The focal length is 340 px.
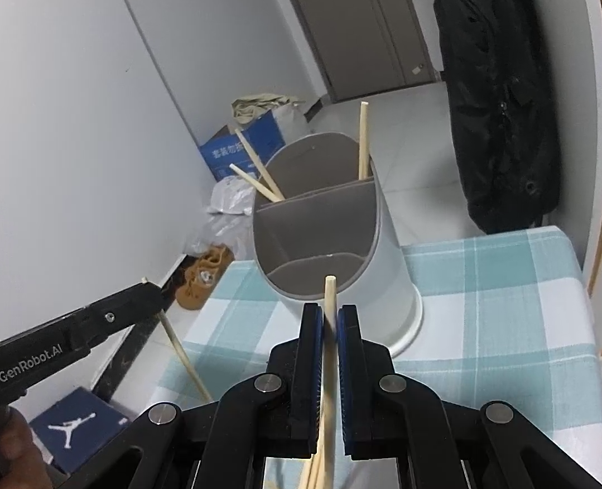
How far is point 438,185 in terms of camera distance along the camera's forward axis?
118.5 cm

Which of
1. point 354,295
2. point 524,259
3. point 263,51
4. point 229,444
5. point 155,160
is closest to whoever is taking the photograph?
point 229,444

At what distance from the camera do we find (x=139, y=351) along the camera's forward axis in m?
1.13

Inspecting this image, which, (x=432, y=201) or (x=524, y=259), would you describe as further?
(x=432, y=201)

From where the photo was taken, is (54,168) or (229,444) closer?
(229,444)

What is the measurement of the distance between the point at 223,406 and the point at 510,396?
9.23 inches

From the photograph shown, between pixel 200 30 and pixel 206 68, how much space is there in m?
0.22

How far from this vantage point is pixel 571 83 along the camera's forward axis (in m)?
0.26

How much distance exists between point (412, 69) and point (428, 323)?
242.3 cm

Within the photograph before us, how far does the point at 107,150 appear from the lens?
1.09m

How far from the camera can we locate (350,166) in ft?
0.88

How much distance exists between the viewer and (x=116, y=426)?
702mm

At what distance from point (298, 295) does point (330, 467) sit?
137 mm

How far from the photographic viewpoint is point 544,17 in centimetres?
27.0

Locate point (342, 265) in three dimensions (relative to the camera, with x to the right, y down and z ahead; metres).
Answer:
(0.030, 0.015, 0.245)

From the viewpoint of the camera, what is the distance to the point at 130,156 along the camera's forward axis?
1169 millimetres

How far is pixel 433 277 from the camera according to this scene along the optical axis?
33.6cm

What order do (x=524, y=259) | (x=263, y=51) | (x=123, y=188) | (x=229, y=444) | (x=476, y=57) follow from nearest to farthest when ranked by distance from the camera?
(x=229, y=444) < (x=524, y=259) < (x=476, y=57) < (x=123, y=188) < (x=263, y=51)

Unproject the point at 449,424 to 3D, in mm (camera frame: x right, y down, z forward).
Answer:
(33, 42, 66)

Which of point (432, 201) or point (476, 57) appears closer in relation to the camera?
point (476, 57)

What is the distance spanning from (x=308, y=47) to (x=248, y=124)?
3.786ft

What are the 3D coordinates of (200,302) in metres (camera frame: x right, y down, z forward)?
(-0.358, 0.207, 1.171)
